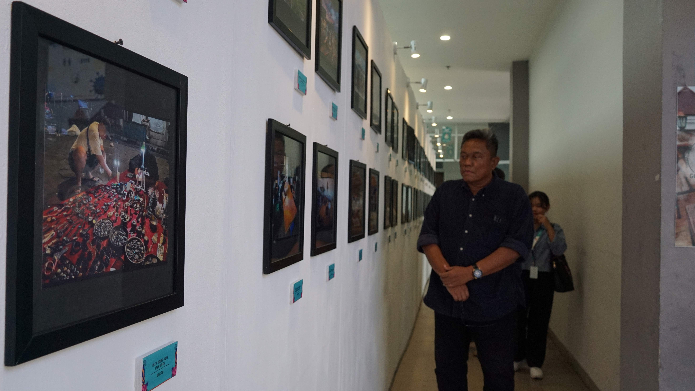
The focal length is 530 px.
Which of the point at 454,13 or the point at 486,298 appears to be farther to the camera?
the point at 454,13

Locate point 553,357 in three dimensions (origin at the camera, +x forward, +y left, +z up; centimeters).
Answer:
(701, -269, -212)

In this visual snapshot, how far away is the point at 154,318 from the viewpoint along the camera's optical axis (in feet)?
3.65

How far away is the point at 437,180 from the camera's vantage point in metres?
27.6

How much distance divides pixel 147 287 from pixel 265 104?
35.0 inches

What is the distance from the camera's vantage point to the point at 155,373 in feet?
3.57

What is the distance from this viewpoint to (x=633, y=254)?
123 inches

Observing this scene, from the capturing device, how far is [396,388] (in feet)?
18.3

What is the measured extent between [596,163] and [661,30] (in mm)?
3341

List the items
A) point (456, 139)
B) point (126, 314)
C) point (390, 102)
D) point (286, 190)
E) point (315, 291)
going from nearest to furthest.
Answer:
point (126, 314)
point (286, 190)
point (315, 291)
point (390, 102)
point (456, 139)

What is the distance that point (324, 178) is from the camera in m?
2.65

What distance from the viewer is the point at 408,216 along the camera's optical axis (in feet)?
26.7

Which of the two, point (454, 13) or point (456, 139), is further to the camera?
point (456, 139)

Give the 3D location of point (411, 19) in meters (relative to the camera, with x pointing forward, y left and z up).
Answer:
(9.23, -1.10, 3.05)

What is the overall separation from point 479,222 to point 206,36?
8.47 feet

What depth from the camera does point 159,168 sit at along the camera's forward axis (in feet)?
3.57

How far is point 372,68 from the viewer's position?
429 cm

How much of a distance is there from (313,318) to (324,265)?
0.31 meters

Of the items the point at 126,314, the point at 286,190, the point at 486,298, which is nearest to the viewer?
the point at 126,314

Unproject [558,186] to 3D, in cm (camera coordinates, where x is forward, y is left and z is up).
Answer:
(801, -314, 14)

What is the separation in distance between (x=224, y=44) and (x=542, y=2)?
815cm

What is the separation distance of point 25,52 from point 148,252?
0.46 metres
